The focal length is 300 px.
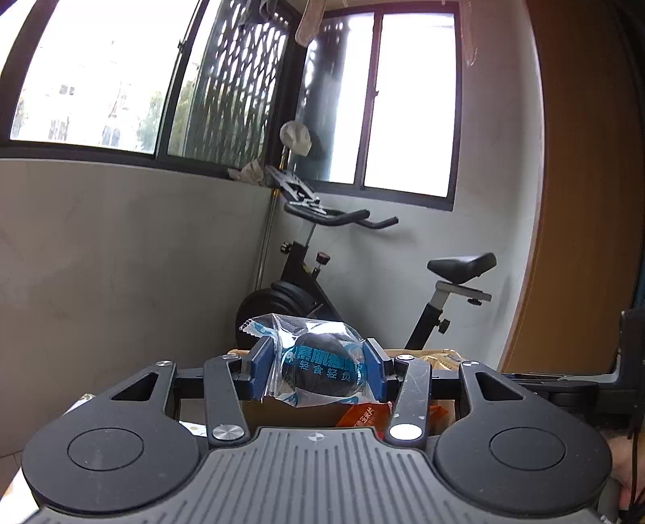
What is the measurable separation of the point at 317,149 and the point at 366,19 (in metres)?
0.96

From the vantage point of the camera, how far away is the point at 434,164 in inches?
51.12

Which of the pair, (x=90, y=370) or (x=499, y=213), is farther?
(x=499, y=213)

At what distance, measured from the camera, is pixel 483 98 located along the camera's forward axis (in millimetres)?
1033

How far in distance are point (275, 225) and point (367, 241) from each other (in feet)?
1.68

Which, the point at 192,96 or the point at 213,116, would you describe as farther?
the point at 213,116

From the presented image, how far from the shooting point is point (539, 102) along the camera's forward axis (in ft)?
1.65

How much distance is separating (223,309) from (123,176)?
0.79m

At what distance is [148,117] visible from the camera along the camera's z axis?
97.6 centimetres

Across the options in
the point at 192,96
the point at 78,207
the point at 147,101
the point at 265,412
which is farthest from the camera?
the point at 192,96

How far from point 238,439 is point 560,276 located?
716 millimetres

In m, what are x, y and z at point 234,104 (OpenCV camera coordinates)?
(-0.489, -0.933, 1.453)

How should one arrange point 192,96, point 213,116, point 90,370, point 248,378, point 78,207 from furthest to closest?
point 213,116, point 192,96, point 90,370, point 78,207, point 248,378

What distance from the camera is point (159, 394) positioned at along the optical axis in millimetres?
70

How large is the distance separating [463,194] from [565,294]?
0.72m

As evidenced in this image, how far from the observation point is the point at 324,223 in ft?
3.01

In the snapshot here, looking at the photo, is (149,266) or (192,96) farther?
(192,96)

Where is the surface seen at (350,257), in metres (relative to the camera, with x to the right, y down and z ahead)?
(0.139, -0.055, 1.387)

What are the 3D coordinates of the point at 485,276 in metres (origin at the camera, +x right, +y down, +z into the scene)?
(0.656, 0.030, 1.067)

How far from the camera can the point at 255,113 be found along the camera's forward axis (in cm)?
159.3

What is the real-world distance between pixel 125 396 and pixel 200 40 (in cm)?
166.7

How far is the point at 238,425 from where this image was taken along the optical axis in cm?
6.1

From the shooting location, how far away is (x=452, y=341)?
1.15m
